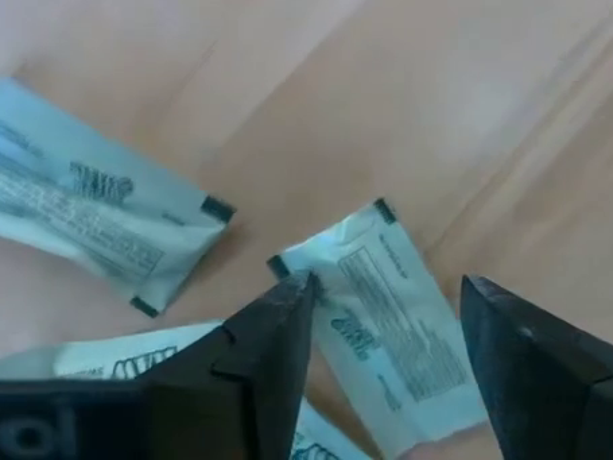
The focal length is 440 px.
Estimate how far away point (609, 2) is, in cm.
11.4
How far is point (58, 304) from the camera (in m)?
0.104
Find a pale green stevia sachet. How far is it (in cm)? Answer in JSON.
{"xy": [384, 325], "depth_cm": 11.0}
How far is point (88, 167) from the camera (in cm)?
9.4
